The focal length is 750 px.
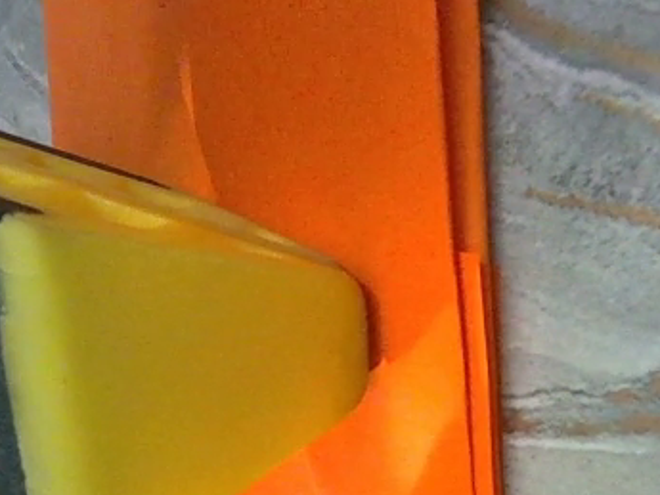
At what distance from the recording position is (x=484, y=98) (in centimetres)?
7.3

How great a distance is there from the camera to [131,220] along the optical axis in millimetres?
76

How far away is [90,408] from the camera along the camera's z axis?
0.062m

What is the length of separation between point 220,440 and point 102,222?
23 mm

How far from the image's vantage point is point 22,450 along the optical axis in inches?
2.39

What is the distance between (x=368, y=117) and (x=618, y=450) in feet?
0.137

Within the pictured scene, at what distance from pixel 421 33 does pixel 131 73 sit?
5.9 cm

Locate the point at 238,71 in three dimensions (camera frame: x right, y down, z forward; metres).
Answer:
(-0.012, -0.022, 0.098)

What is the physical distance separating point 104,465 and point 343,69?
48 millimetres

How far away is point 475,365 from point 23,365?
0.042 metres

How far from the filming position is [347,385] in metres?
0.081

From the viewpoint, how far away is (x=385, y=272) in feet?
0.267

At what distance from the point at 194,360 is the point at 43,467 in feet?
0.052

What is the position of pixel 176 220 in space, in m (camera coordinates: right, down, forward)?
(-0.016, -0.003, 0.080)

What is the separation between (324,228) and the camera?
0.088 m

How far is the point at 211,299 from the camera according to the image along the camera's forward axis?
0.069 meters

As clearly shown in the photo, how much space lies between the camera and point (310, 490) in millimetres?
93

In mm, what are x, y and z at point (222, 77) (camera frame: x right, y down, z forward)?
(-14, -22, 101)
